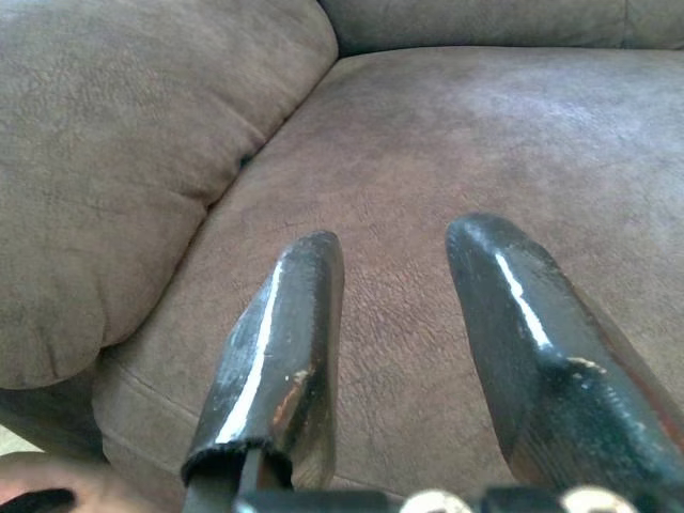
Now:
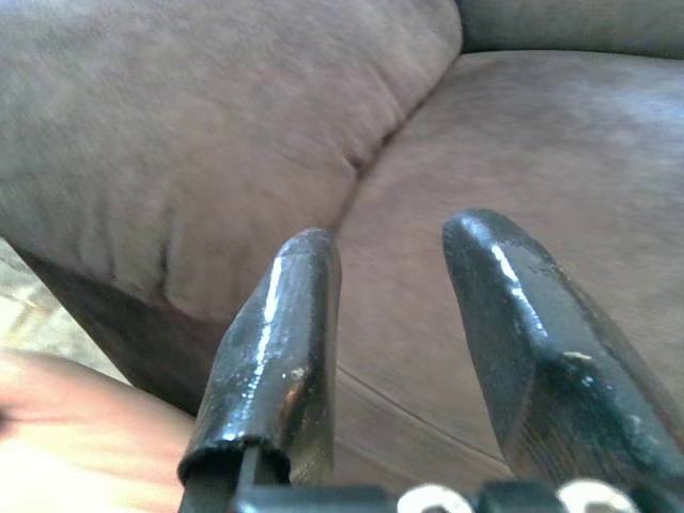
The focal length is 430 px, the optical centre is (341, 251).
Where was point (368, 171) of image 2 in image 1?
[222, 199]
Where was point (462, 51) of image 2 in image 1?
[339, 56]
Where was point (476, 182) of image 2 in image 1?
[320, 198]
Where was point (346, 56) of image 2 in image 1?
[174, 87]
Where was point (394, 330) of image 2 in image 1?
hidden
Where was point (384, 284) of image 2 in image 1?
[225, 318]
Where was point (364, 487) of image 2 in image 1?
on the gripper
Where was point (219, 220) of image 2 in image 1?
[11, 287]
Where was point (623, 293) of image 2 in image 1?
[447, 295]
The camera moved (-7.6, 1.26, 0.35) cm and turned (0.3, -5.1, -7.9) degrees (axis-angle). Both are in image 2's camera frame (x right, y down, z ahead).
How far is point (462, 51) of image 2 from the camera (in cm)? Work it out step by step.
In image 1: (339, 56)
Lens distortion: small
Corrected for the turn = (339, 56) rotated by (-0.3, 5.1, 7.9) degrees = (404, 62)
Disparity in x = 404 - 462 = -58 px
Pixels from centre = 404 - 341 = 63 px
Depth = (focal length * move right - pixels from centre * move ahead) / disparity = (430 * (-7.6) - 63 * 0.35) / (-58) = (-3268 - 22.05) / (-58) = -3290.05 / (-58) = 56.7 cm
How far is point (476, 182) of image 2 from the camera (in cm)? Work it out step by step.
In image 1: (320, 198)
Lens distortion: small
Corrected for the turn = (320, 198) rotated by (-0.3, 5.1, 7.9) degrees = (366, 201)
Disparity in x = 366 - 476 = -110 px
Pixels from centre = 366 - 341 = 25 px
Depth = (focal length * move right - pixels from centre * move ahead) / disparity = (430 * (-7.6) - 25 * 0.35) / (-110) = (-3268 - 8.75) / (-110) = -3276.75 / (-110) = 29.8 cm
